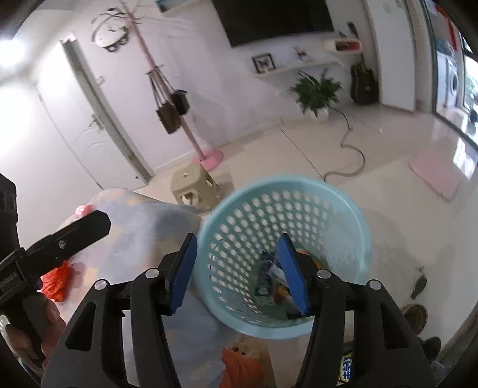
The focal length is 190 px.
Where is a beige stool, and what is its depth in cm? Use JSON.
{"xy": [191, 184], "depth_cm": 110.9}
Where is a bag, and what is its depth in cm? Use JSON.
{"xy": [168, 115], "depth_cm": 126.1}
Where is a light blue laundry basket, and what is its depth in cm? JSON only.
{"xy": [322, 221], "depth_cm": 32.1}
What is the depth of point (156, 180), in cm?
189.4
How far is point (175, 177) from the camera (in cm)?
123.0
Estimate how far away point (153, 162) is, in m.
1.883
